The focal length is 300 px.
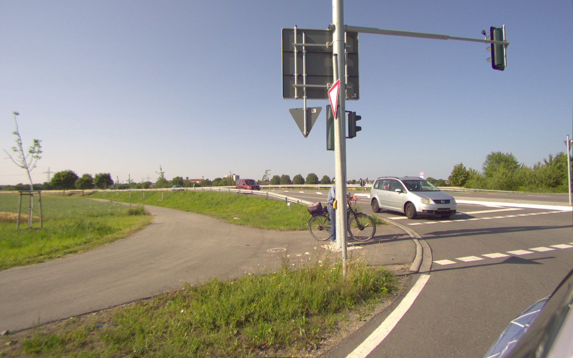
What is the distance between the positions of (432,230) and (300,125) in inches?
193

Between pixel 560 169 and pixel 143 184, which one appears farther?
pixel 143 184

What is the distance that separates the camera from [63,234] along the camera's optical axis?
32.6ft

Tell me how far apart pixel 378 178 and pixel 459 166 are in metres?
37.6

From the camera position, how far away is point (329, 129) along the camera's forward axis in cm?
746

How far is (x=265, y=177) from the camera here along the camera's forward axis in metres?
64.7

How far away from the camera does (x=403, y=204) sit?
12039mm

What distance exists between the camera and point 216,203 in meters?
30.9

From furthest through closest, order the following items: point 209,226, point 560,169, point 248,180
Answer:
point 560,169
point 248,180
point 209,226

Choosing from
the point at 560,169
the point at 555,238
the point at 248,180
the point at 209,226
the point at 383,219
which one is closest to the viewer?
the point at 555,238

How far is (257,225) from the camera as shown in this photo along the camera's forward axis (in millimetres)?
11594

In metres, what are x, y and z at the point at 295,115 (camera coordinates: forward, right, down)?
(7.49, 0.32, -1.45)

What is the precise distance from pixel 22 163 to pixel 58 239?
5811 millimetres

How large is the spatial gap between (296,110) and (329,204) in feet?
8.09

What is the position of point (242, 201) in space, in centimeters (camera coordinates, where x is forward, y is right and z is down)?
(2619, -357, 221)

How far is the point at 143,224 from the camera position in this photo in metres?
14.0

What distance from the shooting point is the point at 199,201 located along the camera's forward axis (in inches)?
1458

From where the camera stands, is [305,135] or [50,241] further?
[50,241]

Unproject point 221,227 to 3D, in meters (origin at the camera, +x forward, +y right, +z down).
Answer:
(11.87, -2.44, 1.99)

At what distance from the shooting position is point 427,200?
11.1 m

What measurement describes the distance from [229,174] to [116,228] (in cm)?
6451

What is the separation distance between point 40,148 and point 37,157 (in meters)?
0.42

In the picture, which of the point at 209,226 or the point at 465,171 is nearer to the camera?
the point at 209,226
